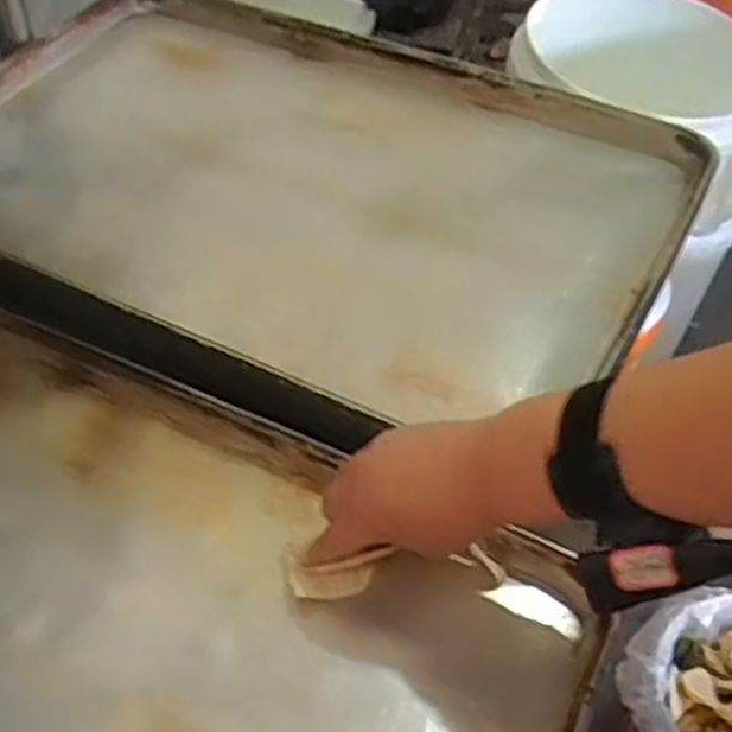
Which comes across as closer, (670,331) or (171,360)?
(171,360)

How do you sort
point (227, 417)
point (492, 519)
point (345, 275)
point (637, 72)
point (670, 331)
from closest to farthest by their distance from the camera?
point (492, 519)
point (227, 417)
point (345, 275)
point (637, 72)
point (670, 331)

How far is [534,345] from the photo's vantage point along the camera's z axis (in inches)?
25.14

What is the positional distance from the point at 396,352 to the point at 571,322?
131 mm

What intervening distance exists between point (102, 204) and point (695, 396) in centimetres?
50.0

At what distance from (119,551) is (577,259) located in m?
0.392

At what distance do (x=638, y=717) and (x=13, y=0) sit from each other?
1016mm

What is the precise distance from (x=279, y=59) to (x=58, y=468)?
1.568 feet

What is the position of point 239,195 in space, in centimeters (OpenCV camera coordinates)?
(-10.2, -13.7, 73.7)

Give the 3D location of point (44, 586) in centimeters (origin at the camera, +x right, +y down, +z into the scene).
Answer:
(-19.4, 13.3, 53.3)

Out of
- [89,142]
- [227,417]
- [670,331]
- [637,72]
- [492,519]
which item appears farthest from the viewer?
[670,331]

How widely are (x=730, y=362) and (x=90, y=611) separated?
370 millimetres

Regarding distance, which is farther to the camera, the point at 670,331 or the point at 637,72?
the point at 670,331

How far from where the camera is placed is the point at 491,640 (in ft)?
1.722

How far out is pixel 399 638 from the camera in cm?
52.4

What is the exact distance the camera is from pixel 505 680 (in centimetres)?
51.7

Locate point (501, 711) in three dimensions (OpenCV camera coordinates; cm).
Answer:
(7.6, 19.5, 51.0)

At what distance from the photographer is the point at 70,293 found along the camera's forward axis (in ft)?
2.034

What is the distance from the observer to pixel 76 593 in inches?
20.89

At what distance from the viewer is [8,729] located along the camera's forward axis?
47.7 cm

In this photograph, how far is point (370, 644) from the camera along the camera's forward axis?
20.48 inches

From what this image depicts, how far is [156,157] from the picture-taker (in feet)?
2.526

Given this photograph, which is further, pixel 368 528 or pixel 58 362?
pixel 58 362
